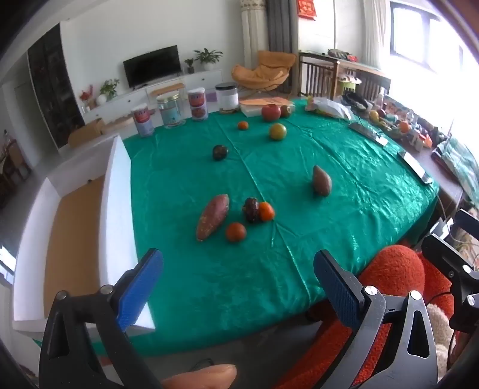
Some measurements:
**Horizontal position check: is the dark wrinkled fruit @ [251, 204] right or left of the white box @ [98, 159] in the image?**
Right.

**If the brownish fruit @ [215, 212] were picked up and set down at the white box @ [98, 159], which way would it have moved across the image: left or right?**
Left.

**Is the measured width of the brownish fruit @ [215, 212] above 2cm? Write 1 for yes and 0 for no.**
1

